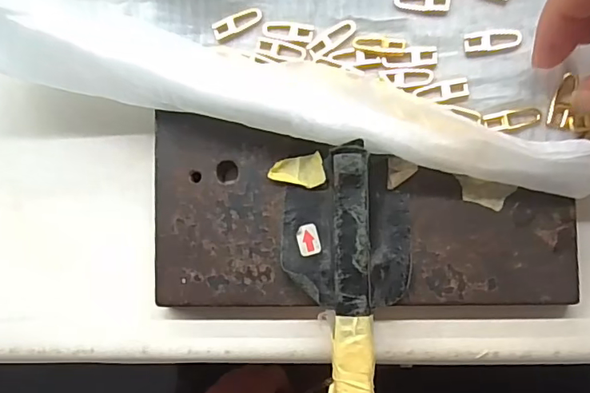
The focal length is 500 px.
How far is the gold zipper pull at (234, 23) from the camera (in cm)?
22.1
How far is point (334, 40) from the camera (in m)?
0.212
